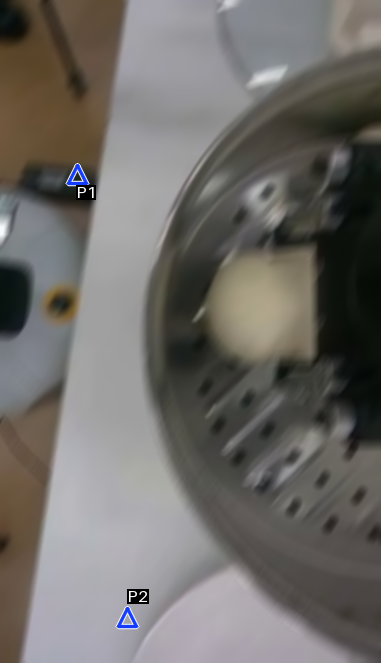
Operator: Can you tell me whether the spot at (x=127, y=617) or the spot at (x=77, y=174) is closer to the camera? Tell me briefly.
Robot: The spot at (x=127, y=617), by the look of it.
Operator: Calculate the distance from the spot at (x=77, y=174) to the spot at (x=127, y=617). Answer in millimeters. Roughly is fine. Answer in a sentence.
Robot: It's about 1098 mm.
